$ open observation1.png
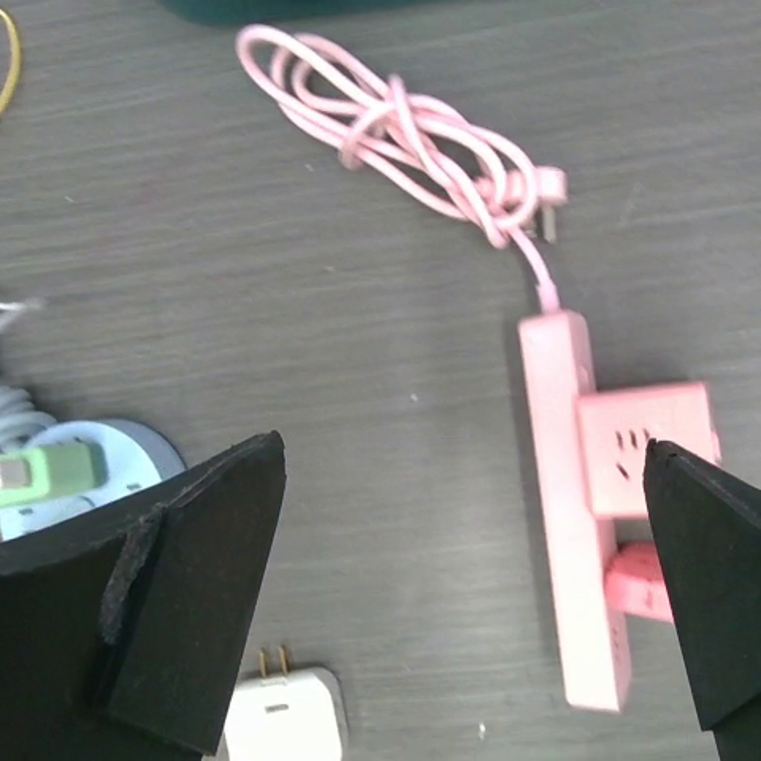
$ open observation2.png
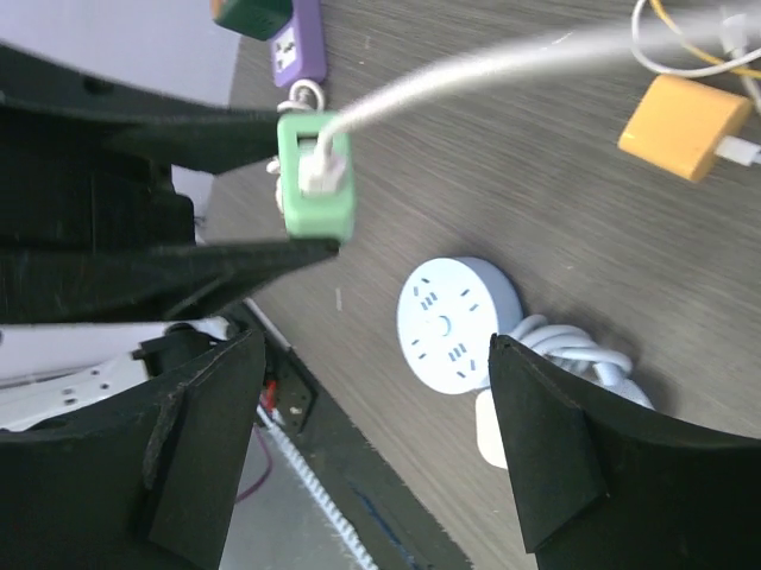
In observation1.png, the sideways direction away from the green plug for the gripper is right.
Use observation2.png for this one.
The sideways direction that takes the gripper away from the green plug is right.
